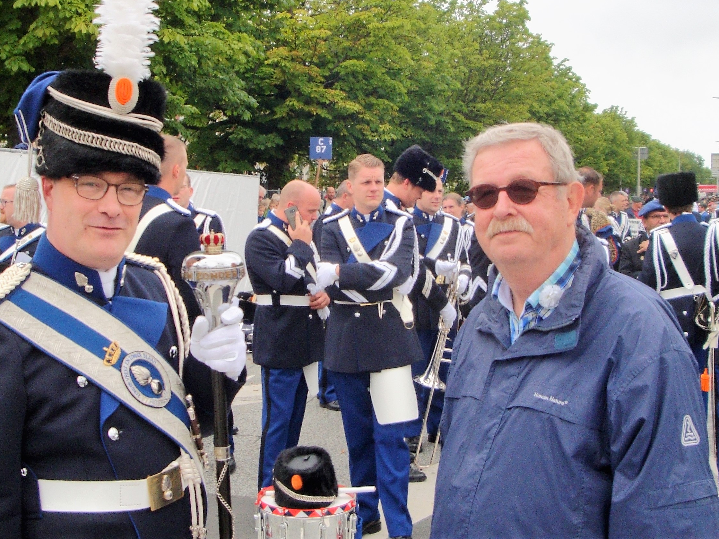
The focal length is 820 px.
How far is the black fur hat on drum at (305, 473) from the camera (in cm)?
315.2
